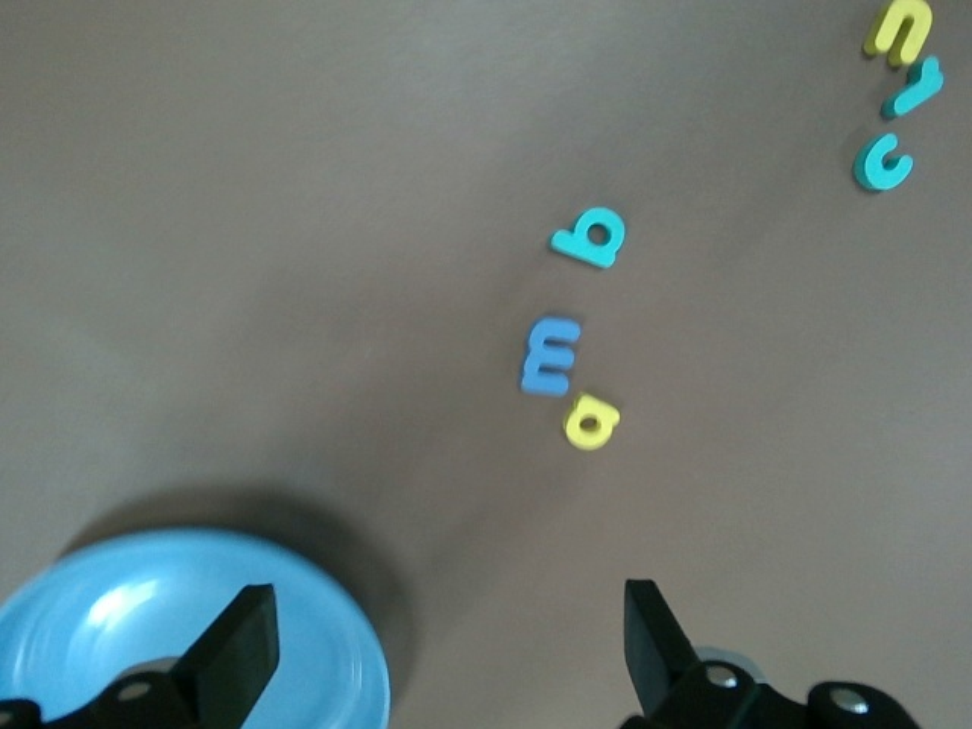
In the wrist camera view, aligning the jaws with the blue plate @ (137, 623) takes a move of 171 mm to the left and 79 mm down.
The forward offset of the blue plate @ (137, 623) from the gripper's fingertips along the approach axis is 128 mm.
